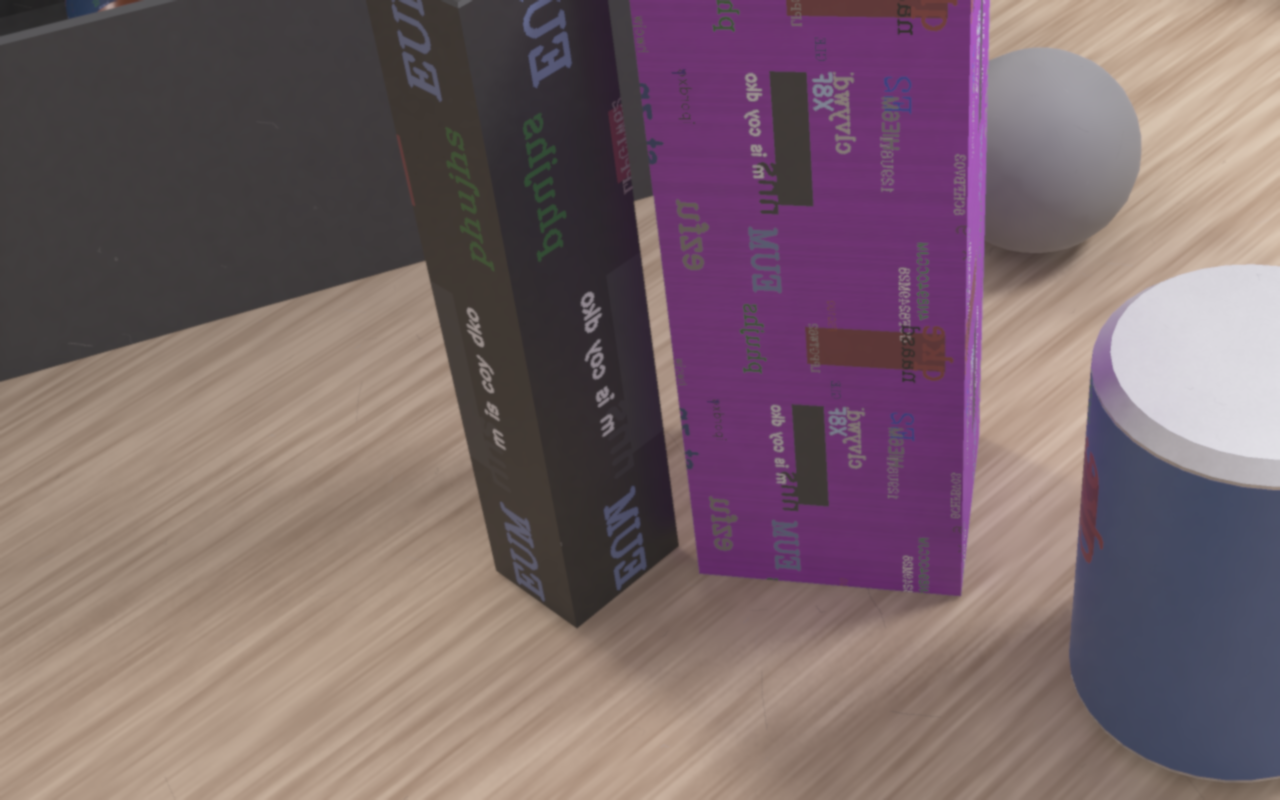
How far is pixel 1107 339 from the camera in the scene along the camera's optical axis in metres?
0.42

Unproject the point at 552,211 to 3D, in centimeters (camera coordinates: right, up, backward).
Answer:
(-2.1, 4.4, -43.6)

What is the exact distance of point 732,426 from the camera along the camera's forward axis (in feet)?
1.60

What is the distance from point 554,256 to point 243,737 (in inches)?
6.45

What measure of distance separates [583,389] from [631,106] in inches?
7.73

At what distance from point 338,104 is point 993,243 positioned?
21.9 cm

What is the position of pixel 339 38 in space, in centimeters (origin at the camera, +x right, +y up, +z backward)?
(-9.6, 11.5, -59.1)

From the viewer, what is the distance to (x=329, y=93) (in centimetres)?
60.2

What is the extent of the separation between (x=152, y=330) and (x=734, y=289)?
26.2 centimetres

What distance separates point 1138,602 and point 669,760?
129mm

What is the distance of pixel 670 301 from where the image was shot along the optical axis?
0.46 metres

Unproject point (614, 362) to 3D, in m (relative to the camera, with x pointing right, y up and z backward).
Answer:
(-0.007, 0.010, -0.478)

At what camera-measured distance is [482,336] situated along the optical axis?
462 mm

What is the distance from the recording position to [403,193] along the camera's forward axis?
2.082ft

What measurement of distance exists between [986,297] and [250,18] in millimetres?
252

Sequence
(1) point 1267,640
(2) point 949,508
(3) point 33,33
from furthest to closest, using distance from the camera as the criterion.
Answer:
1. (3) point 33,33
2. (2) point 949,508
3. (1) point 1267,640

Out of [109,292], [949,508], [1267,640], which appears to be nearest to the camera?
[1267,640]

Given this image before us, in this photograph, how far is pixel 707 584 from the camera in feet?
1.73

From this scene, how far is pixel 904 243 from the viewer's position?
435 mm

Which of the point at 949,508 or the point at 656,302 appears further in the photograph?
the point at 656,302

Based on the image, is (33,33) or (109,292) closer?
(33,33)

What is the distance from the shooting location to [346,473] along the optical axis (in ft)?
1.89
